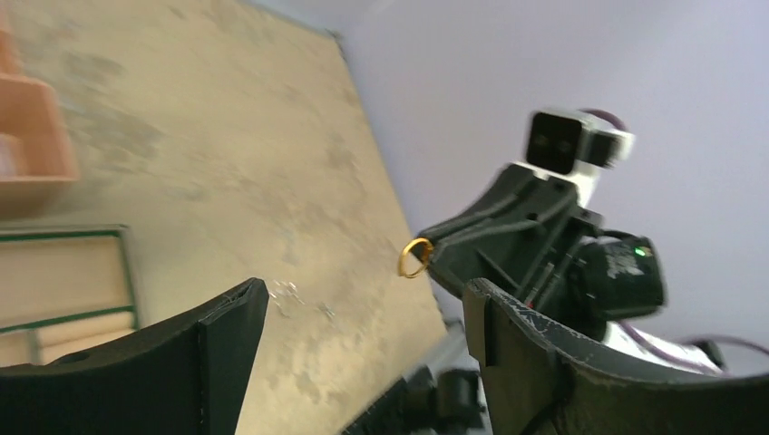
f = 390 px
Relative to the end effector, the box at (x=68, y=281) falls on the left.
The along-axis distance from the fingertips to the box at (x=68, y=281) works out to 9.3 cm.
